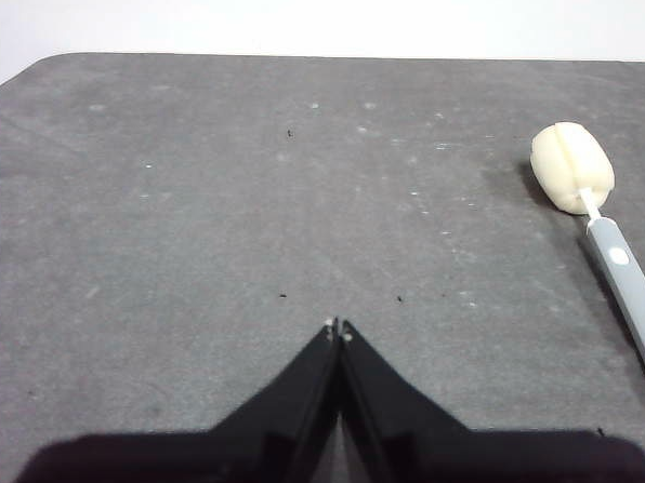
Input: Hey, which is nearer the camera, the point at (421,93) or the point at (225,270)?
a: the point at (421,93) b: the point at (225,270)
Output: b: the point at (225,270)
Input: Is the point at (495,353) farther from the camera than the point at (611,9)?
a: Yes b: No
Output: b: No
Input: What's the camera depth reading for the point at (399,240)?
a: 353 mm b: 962 mm c: 214 mm d: 583 mm
Output: a: 353 mm
